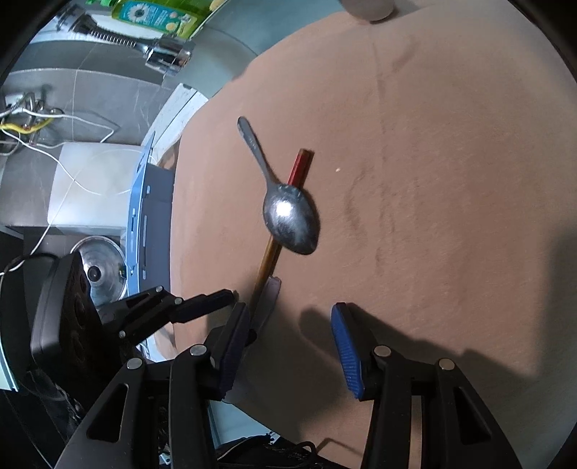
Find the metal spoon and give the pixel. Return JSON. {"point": [290, 216]}
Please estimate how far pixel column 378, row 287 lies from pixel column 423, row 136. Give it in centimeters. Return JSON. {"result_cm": 8.1}
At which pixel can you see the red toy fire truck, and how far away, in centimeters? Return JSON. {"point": null, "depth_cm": null}
